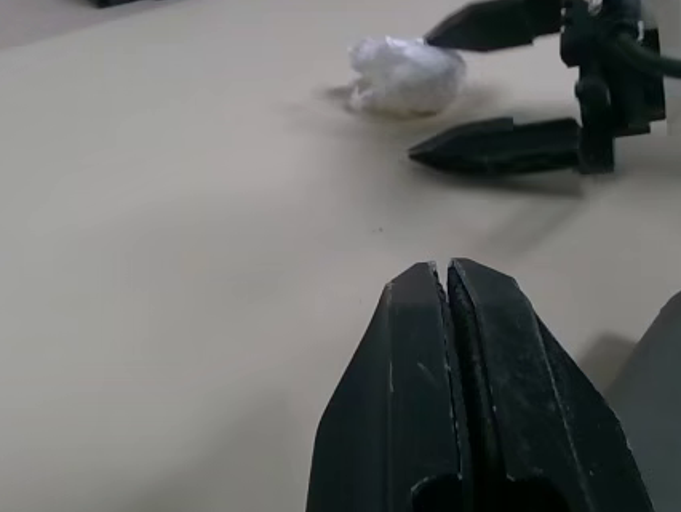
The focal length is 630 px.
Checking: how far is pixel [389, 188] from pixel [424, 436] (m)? 0.21 m
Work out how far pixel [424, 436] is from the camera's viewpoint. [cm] 6 cm
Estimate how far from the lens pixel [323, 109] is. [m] 0.32 m
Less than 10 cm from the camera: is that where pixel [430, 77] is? no
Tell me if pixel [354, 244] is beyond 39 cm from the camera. no
